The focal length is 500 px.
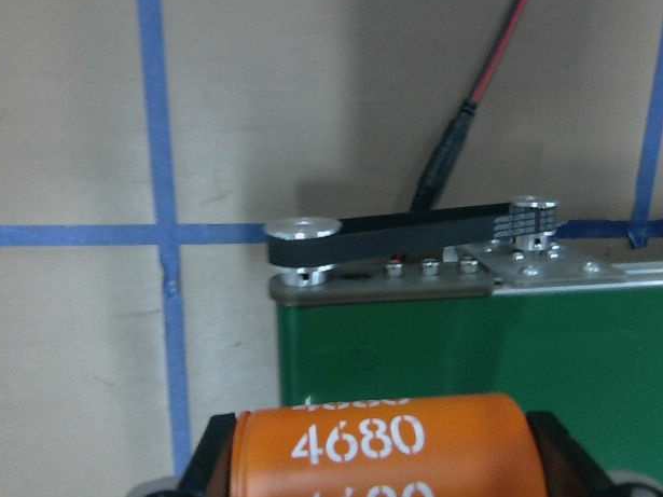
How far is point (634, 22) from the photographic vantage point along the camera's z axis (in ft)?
0.77

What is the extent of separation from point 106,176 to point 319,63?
111 millimetres

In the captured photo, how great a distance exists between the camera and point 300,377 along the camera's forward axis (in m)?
0.19

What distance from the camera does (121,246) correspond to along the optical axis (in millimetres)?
242

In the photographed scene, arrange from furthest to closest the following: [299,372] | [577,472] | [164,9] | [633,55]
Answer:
[633,55] → [164,9] → [299,372] → [577,472]

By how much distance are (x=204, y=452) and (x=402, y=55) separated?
0.607ft

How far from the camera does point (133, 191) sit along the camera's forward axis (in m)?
0.23

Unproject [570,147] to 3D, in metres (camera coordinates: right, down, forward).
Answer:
(0.119, -0.050, 0.246)

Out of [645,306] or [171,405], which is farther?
[171,405]

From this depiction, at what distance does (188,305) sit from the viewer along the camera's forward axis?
0.25m

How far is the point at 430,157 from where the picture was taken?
9.43 inches

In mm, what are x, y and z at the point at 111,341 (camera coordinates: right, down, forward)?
(-111, 47, 254)

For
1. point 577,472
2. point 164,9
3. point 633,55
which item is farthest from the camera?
point 633,55

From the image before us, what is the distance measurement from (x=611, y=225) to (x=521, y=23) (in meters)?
0.11

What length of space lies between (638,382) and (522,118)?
0.13m

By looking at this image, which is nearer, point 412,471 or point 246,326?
point 412,471

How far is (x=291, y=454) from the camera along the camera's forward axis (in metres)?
0.13

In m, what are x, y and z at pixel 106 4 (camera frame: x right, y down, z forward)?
(-0.096, -0.104, 0.214)

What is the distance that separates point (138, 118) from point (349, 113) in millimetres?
96

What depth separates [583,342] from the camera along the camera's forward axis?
19.5 cm

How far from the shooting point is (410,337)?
18.7 cm

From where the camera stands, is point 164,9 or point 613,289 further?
point 164,9

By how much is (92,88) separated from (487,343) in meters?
0.20
